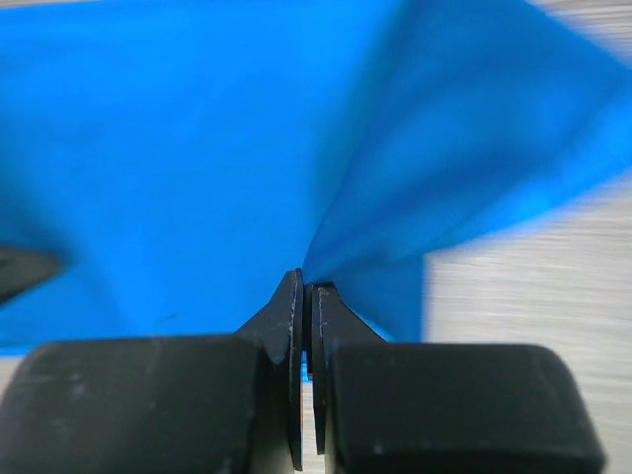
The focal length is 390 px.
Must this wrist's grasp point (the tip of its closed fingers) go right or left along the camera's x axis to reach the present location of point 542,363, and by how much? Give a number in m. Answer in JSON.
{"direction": "right", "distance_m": 0.022}

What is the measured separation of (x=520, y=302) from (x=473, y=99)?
125 millimetres

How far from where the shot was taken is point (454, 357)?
0.033 metres

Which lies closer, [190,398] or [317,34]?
[190,398]

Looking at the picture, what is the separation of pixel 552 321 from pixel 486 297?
0.043m

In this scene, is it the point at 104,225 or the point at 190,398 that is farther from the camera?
the point at 104,225

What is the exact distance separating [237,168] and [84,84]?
112mm

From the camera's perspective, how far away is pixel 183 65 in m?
0.231

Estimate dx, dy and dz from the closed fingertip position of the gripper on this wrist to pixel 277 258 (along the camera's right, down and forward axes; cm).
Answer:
(-2.3, -0.4, 10.1)

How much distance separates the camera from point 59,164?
10.14 inches

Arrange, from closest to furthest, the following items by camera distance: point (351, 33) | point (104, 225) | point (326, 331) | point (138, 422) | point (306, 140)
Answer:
point (138, 422) < point (326, 331) < point (351, 33) < point (306, 140) < point (104, 225)

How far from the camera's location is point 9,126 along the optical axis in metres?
0.257

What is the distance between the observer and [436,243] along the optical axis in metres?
0.228

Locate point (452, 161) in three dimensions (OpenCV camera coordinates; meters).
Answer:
(0.074, -0.041, 0.210)

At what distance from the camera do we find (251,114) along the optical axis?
0.232 m

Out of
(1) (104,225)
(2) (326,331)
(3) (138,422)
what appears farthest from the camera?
(1) (104,225)

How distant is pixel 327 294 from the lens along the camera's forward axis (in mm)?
117

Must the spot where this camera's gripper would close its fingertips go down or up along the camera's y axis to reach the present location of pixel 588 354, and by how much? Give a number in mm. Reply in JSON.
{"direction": "down", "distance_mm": 55}

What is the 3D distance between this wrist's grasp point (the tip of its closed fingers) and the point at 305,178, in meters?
0.101

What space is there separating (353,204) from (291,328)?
5.80 inches

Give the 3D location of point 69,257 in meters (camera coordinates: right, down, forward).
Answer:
(-0.176, 0.015, 0.272)

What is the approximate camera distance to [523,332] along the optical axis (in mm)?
240

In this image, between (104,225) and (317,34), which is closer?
(317,34)

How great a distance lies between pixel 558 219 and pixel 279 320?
0.198m

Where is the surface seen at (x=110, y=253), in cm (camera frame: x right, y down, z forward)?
(-14.4, 1.2, 26.7)

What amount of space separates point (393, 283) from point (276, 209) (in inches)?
3.40

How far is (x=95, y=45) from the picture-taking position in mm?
236
